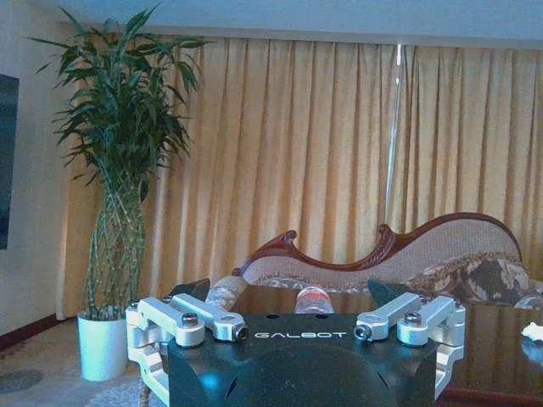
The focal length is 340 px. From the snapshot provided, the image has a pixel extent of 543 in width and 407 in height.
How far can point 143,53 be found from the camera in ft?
6.977

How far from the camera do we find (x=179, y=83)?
2.600 meters

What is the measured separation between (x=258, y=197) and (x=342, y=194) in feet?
2.105

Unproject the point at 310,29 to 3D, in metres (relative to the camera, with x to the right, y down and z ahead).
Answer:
(0.271, -1.287, 2.396)

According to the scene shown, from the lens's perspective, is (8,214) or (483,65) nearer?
(8,214)

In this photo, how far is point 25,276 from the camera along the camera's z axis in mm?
2273

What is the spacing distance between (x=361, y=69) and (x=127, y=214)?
78.17 inches

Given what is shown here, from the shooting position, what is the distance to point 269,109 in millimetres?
2589

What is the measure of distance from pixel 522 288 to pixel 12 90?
2.875 m

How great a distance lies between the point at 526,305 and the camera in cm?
146.6

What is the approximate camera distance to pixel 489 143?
8.241 ft

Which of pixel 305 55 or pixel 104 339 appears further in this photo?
pixel 305 55

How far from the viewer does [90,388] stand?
1.771 metres

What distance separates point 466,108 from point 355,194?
1.078 meters

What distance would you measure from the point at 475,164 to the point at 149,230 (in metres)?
2.535

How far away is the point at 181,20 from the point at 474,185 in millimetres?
2485

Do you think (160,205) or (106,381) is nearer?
(106,381)

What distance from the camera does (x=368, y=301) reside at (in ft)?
2.587

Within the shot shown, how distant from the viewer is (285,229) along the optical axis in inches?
100.54

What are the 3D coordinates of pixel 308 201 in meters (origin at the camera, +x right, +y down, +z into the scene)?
(0.268, -0.047, 2.556)

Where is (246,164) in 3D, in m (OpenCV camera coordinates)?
(-0.207, -0.337, 2.589)
